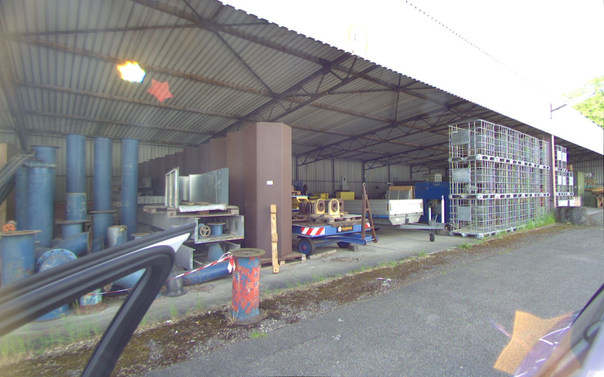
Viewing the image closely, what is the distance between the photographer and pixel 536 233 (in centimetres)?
1029

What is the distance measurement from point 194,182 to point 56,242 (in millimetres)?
2581

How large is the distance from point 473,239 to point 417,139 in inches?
546

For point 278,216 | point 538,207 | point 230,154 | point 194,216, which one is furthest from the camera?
point 538,207

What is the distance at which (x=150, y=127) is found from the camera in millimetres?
14849

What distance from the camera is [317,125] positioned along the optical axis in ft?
54.4

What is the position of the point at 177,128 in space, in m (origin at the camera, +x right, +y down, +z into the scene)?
(-5.77, -2.60, 15.00)

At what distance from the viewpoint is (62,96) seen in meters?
10.9

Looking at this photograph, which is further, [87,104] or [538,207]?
[538,207]

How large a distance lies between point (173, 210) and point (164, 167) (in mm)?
6578

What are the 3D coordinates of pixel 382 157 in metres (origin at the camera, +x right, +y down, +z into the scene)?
(7.59, -2.36, 28.05)

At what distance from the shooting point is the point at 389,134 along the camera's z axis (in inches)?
778

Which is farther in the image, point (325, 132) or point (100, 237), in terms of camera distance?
point (325, 132)

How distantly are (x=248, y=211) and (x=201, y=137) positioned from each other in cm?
1216

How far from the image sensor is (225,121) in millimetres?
14827

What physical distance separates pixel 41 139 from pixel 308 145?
559 inches

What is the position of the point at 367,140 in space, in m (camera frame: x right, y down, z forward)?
(3.94, -2.43, 17.79)

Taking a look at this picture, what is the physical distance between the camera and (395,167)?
101 ft

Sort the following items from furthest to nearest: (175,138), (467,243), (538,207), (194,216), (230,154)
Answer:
(175,138) → (538,207) → (467,243) → (230,154) → (194,216)

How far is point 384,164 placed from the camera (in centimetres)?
2588

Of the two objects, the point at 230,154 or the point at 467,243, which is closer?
the point at 230,154

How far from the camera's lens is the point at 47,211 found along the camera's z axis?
5111 mm

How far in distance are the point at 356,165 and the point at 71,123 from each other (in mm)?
20345
